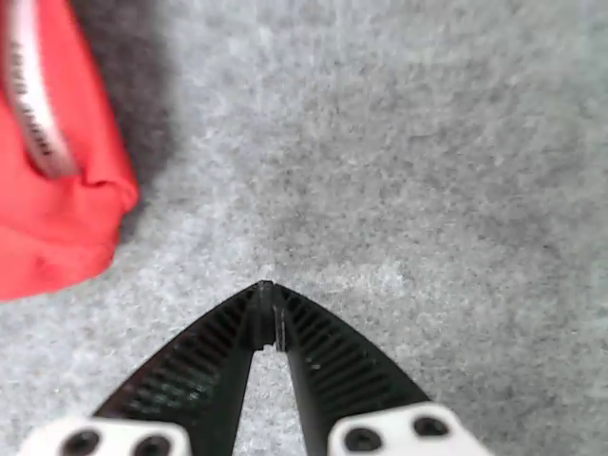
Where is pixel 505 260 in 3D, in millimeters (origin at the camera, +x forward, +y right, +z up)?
(134, 66, -11)

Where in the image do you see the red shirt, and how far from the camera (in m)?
(58, 209), 0.107 m

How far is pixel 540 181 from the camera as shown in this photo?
0.125 m

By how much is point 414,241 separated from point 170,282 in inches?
3.07

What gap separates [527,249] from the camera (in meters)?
0.133

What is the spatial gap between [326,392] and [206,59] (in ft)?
0.286

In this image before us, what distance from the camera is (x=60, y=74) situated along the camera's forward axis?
3.95 inches

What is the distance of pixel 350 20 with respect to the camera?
0.110 meters

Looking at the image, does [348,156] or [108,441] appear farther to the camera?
[348,156]

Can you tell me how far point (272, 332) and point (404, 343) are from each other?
0.052 m

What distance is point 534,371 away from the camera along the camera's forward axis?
149 mm

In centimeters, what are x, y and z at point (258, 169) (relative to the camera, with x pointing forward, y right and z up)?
(12.5, -1.0, 1.6)

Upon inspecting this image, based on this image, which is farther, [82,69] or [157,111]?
[157,111]

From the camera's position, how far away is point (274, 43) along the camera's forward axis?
11.2cm

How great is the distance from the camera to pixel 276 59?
0.114 m

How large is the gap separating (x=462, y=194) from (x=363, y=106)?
0.128 ft

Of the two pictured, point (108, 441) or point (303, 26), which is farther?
point (303, 26)

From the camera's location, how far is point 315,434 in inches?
3.20
